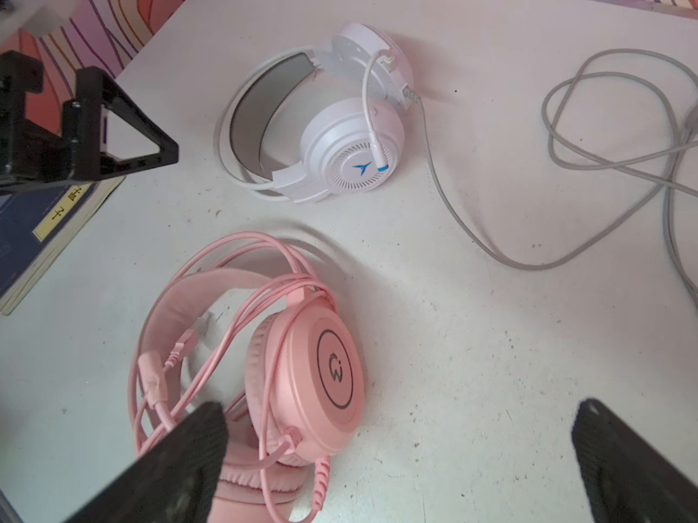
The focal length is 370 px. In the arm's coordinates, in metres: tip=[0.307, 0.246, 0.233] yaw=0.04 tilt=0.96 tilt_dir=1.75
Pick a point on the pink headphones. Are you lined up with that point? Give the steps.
Pink headphones: pixel (302, 395)
Going straight down, the gripper lands at: (448, 414)
Gap right in the image ≈ -0.081 m
Gap up in the image ≈ 0.010 m
Image right, in the arm's axes = (cos(yaw), sin(yaw)) = (cos(0.04), sin(0.04)) = (0.999, 0.040)
Image up, in the arm's axes = (-sin(yaw), cos(yaw)) = (-0.040, 0.999)
Move = gap right × image right + gap up × image up = -0.081 × (0.999, 0.040) + 0.010 × (-0.040, 0.999) = (-0.081, 0.007) m
Target = tip + move = (0.307, 0.246) + (-0.081, 0.007) = (0.226, 0.253) m
Distance to move = √((-0.081)² + 0.007²) = 0.081 m
Lined up (within 0.02 m)? 0.081 ≥ 0.02, so no
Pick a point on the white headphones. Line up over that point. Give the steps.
White headphones: pixel (353, 138)
Going straight down, the gripper lands at: (448, 414)
Gap right in the image ≈ -0.060 m
Gap up in the image ≈ 0.193 m
Image right, in the arm's axes = (cos(yaw), sin(yaw)) = (cos(0.04), sin(0.04)) = (0.999, 0.040)
Image up, in the arm's axes = (-sin(yaw), cos(yaw)) = (-0.040, 0.999)
Move = gap right × image right + gap up × image up = -0.060 × (0.999, 0.040) + 0.193 × (-0.040, 0.999) = (-0.068, 0.190) m
Target = tip + move = (0.307, 0.246) + (-0.068, 0.190) = (0.239, 0.436) m
Distance to move = √((-0.068)² + 0.190²) = 0.202 m
Lined up before moving (within 0.02 m)? 0.202 ≥ 0.02, so no
